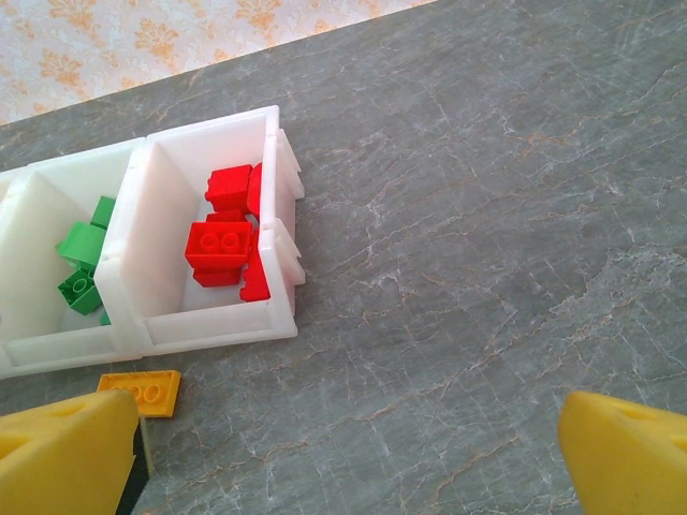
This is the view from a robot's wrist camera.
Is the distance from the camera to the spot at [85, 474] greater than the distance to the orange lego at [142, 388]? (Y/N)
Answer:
N
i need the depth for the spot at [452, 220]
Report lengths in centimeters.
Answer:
33.9 cm
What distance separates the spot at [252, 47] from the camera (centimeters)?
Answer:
56.2 cm
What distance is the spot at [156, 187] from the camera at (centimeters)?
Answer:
34.2 cm
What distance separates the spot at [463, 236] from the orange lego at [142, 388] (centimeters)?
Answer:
26.9 cm
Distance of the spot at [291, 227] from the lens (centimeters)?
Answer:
35.1 cm
